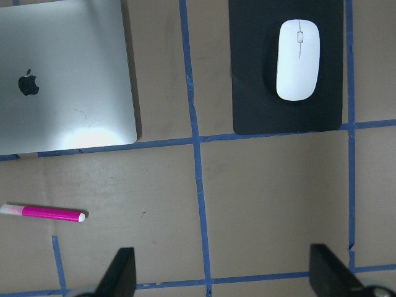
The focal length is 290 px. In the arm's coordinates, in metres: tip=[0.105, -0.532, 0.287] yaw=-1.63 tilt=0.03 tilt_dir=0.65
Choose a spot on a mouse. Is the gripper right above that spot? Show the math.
Mouse: pixel (297, 58)
Where the gripper would land: (210, 168)
Error right in the image ≈ 0.124 m
Error up in the image ≈ 0.159 m
Image right, in the arm's axes = (cos(yaw), sin(yaw)) = (cos(-1.63), sin(-1.63)) = (-0.059, -0.998)
Image up, in the arm's axes = (-sin(yaw), cos(yaw)) = (0.998, -0.059)
Move = error right × image right + error up × image up = 0.124 × (-0.059, -0.998) + 0.159 × (0.998, -0.059) = (0.151, -0.133) m
New position = tip + move = (0.105, -0.532) + (0.151, -0.133) = (0.256, -0.665) m
Distance to move = √(0.151² + (-0.133)²) = 0.201 m
Lined up (within 0.02 m)? 0.201 ≥ 0.02, so no
